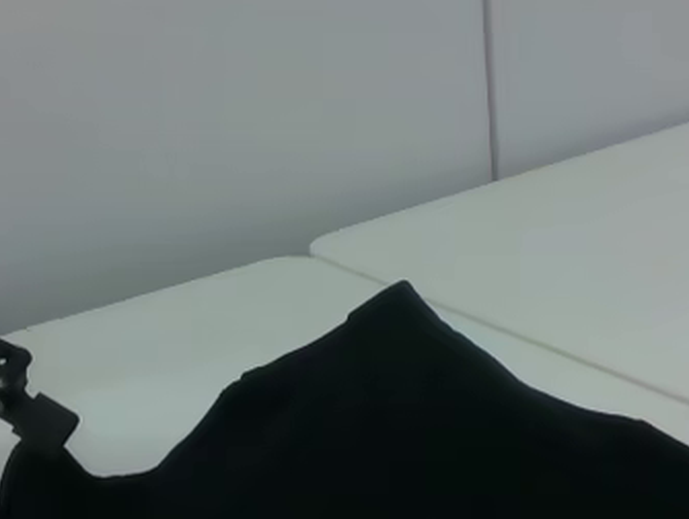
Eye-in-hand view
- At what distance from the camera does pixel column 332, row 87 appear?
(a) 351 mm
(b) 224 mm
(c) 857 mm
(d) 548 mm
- c
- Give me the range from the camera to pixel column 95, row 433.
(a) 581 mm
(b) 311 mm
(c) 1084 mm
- a
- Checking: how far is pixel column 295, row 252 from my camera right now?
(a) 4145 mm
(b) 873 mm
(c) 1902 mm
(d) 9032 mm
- b
